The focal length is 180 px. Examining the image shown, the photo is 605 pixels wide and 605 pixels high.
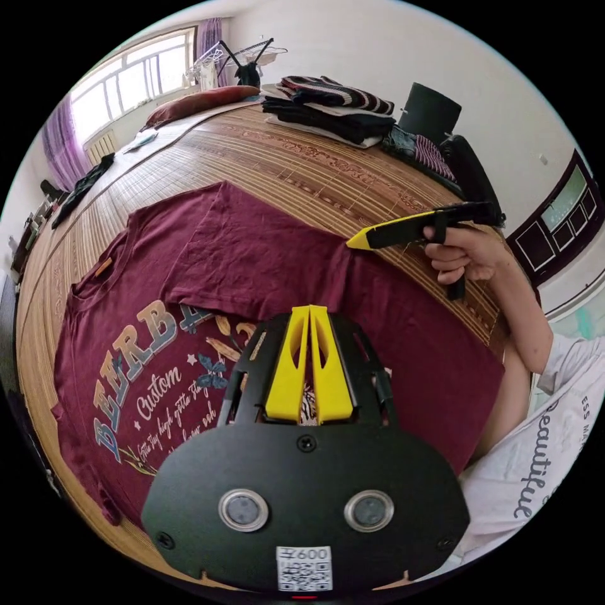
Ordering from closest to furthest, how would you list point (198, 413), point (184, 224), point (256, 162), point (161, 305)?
point (198, 413)
point (161, 305)
point (184, 224)
point (256, 162)

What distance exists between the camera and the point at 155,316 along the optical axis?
0.194m

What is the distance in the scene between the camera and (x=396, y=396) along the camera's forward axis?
19.0 cm

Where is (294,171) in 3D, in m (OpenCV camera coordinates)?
(-0.023, -0.290, 0.314)

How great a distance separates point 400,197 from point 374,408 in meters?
0.383

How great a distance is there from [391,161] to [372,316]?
453mm

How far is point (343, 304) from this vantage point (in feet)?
0.731

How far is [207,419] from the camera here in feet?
0.527

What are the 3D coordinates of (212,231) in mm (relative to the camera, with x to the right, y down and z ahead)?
(-147, -119, 244)

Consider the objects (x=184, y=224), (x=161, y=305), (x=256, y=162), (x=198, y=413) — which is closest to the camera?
(x=198, y=413)

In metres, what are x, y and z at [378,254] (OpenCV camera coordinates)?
(0.119, -0.086, 0.268)

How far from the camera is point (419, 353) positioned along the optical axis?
0.690 feet

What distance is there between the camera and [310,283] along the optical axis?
0.229 meters

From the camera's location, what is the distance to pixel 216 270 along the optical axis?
0.725 ft

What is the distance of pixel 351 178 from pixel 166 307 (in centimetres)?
40.1

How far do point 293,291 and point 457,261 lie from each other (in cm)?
24.8

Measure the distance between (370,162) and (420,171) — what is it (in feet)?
0.678

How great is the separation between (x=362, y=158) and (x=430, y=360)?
0.452 m

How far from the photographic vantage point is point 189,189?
0.287m

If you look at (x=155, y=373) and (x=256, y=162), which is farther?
(x=256, y=162)

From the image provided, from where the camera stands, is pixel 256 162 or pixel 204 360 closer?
pixel 204 360

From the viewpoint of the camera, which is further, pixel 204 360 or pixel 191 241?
pixel 191 241

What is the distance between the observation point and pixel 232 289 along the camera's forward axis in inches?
8.42
